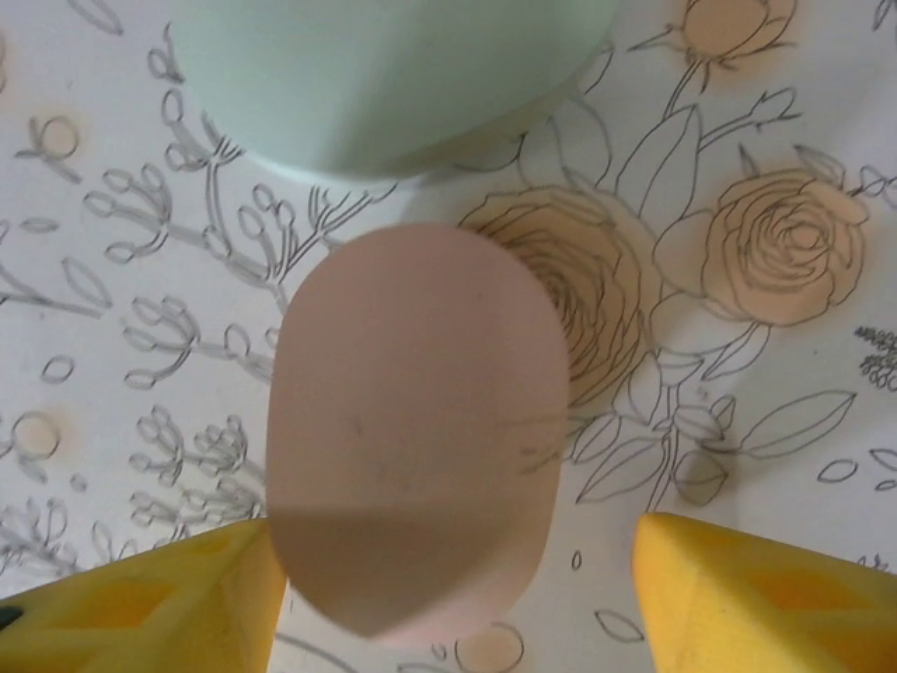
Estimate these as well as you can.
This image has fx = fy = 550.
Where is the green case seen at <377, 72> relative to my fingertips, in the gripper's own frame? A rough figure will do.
Go 0.01 m to the left, 0.07 m up and 0.01 m forward.
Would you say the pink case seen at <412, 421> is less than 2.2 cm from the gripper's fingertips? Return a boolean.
false
